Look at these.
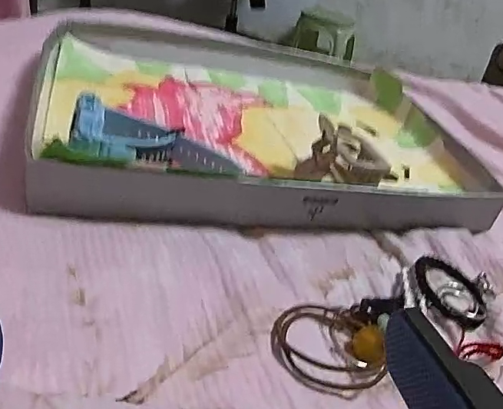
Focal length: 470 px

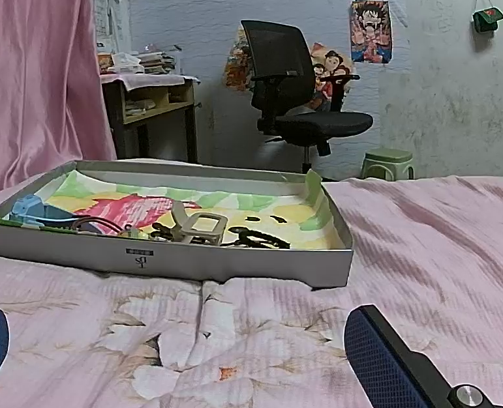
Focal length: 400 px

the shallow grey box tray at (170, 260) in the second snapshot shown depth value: 0.324 m
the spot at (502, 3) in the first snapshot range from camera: 2.256 m
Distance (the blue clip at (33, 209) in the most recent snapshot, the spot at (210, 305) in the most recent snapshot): 0.212 m
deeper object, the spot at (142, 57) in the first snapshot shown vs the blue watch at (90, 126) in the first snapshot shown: The spot at (142, 57) in the first snapshot shown
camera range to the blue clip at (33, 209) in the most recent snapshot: 0.354 m
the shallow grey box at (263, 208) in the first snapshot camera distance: 0.265 m
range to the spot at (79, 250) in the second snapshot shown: 0.320 m
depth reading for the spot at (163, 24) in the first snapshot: 0.596 m
